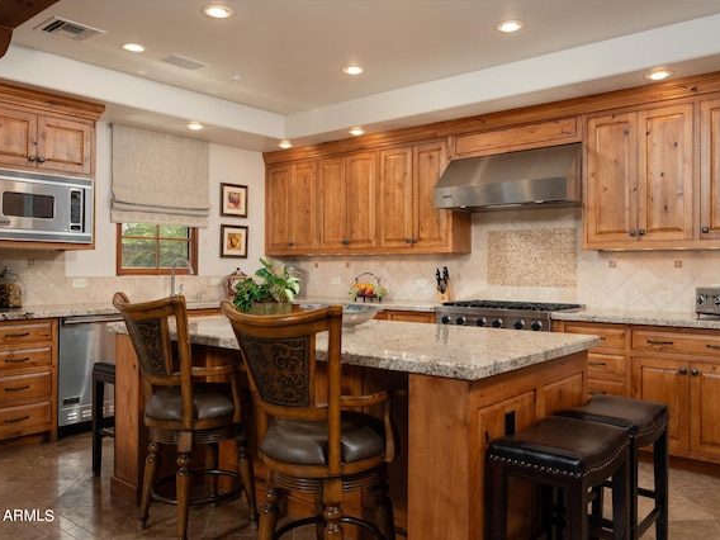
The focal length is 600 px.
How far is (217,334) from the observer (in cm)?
277

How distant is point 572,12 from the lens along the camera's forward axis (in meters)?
3.54

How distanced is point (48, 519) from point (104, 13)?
286 cm

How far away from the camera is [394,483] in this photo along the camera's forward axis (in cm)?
252

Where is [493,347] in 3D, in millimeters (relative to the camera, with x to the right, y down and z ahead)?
(517, 301, 2309)

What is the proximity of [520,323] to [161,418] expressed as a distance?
2.66 m

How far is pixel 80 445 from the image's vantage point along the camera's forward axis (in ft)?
13.9

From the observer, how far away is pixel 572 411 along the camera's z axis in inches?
93.1

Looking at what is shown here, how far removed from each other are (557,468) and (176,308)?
159 cm

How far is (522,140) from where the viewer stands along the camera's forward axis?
476 centimetres

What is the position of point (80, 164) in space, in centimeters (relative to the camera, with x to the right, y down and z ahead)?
(-219, -83, 473)

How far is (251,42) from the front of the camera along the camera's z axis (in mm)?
4097

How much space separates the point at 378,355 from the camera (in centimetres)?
212

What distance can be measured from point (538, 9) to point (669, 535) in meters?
2.90

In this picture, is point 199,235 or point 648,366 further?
point 199,235

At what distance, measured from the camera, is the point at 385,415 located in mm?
2155

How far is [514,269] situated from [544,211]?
1.84 feet

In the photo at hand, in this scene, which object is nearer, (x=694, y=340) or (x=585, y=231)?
(x=694, y=340)

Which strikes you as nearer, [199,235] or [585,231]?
[585,231]

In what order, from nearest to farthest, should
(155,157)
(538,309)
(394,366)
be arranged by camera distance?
(394,366), (538,309), (155,157)

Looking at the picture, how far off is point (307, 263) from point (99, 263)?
2318 mm

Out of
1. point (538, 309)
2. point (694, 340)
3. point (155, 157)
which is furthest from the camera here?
point (155, 157)

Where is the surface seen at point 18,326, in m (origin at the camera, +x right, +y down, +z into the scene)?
(-2.37, 0.39, 4.20)
